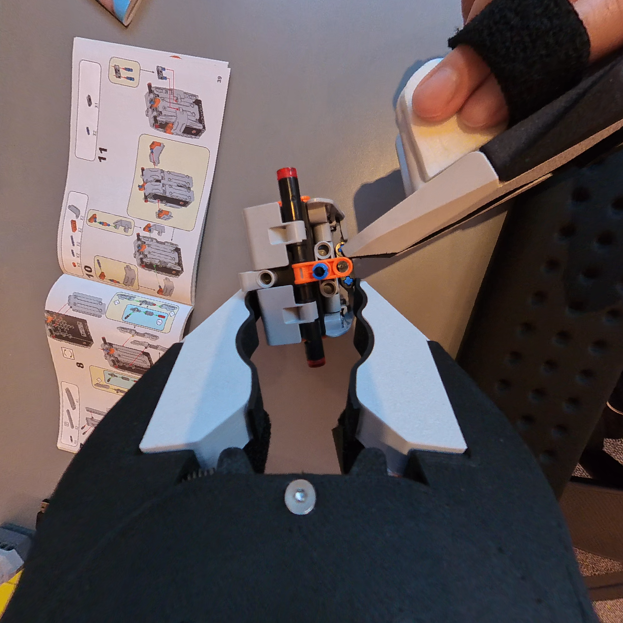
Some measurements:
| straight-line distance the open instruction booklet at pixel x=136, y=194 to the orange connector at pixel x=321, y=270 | 19.7 centimetres. |
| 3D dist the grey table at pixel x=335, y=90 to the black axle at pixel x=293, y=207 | 14.9 centimetres. |
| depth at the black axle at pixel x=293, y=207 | 10.3 centimetres. |
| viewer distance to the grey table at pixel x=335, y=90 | 19.1 centimetres. |
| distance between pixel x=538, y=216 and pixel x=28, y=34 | 39.9 centimetres. |
